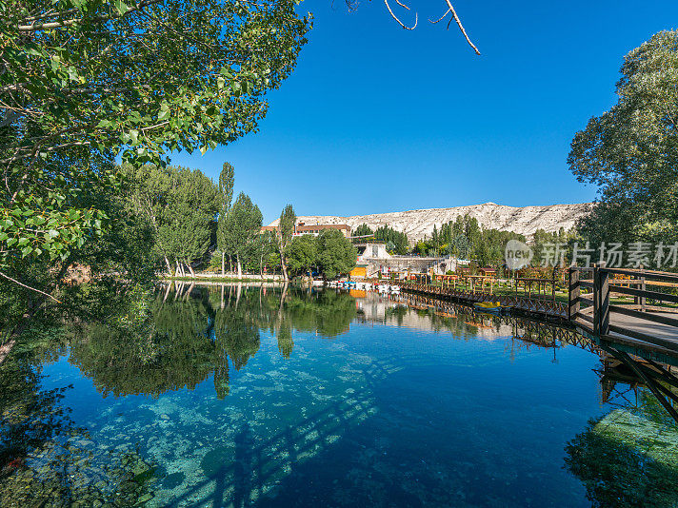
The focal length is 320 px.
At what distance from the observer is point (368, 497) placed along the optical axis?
7.54 metres

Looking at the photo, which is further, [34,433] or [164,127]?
[34,433]

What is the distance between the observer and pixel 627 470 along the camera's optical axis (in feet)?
27.1

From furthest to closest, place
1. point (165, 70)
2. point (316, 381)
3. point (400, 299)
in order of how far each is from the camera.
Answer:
1. point (400, 299)
2. point (316, 381)
3. point (165, 70)

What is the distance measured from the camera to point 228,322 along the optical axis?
27838 mm

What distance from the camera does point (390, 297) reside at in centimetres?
5486

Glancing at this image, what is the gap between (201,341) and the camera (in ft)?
69.3

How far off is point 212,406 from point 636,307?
15220mm

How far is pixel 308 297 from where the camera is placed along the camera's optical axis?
165ft

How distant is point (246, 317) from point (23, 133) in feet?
87.1

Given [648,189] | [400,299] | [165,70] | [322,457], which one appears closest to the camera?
[165,70]

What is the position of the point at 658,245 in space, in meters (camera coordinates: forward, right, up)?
(19.50, 19.26, 0.47)

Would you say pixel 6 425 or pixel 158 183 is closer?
pixel 6 425

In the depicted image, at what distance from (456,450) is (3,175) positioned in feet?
38.9

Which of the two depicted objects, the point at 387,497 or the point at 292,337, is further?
the point at 292,337

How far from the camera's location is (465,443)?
9.84m

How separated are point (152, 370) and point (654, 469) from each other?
61.2ft

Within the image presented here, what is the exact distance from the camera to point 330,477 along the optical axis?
8242mm

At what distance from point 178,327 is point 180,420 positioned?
15070mm

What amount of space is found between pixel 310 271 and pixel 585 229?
2308 inches

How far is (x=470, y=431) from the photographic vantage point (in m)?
10.6

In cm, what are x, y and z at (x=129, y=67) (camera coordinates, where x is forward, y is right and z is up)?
(625, -413, 369)

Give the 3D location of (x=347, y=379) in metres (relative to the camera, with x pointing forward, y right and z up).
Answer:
(15.59, 0.38, -6.14)
